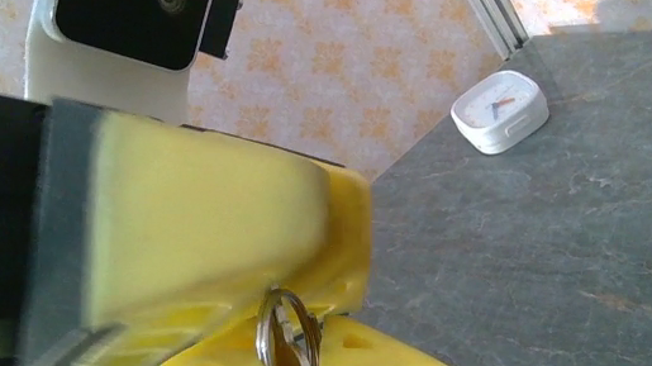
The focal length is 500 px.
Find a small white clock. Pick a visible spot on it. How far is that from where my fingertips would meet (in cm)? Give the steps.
Where the fingertips would meet: at (310, 345), depth ~ 9.3 cm
Small white clock: at (504, 107), depth ~ 55.2 cm
Forward = object depth - fingertip depth = 55.2 - 9.3 = 45.9 cm
Right of the fingertips ~ 21.8 cm
Down from the fingertips ~ -9.4 cm
Distance = sqrt(forward**2 + right**2 + down**2) = sqrt(45.9**2 + 21.8**2 + (-9.4)**2) = 51.7 cm
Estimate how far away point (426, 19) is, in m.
0.755
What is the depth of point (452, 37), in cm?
77.4
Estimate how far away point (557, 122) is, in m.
0.526
